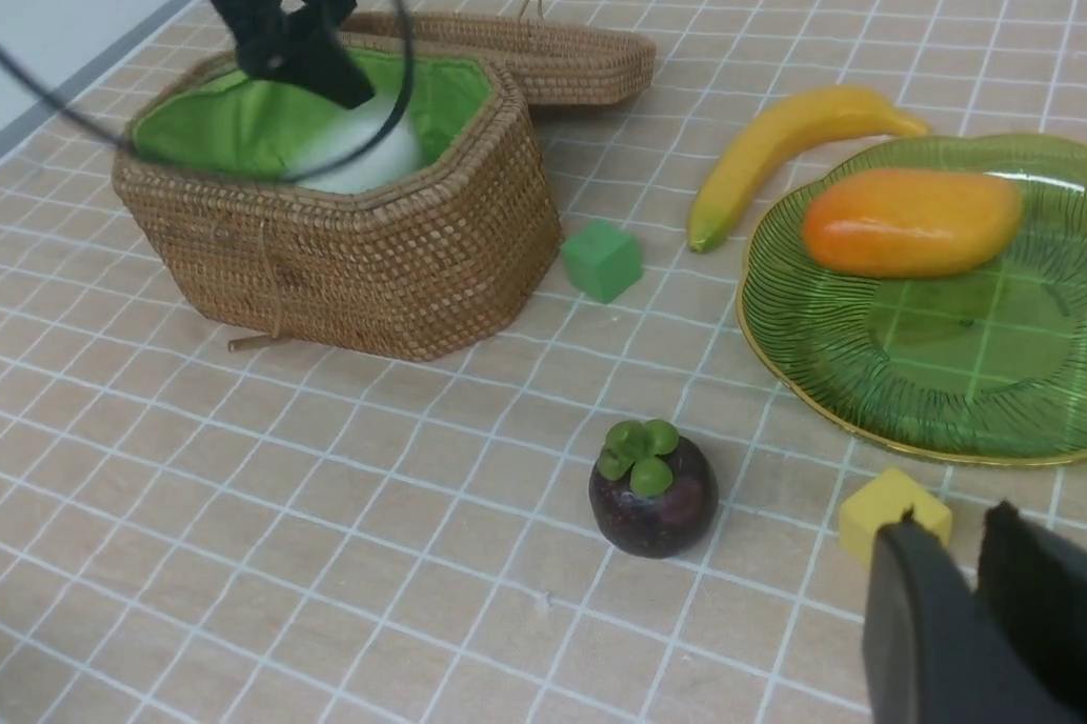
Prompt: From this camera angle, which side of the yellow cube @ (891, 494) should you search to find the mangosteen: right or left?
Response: Left

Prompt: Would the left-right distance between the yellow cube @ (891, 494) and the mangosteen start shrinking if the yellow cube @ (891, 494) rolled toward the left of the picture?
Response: Yes

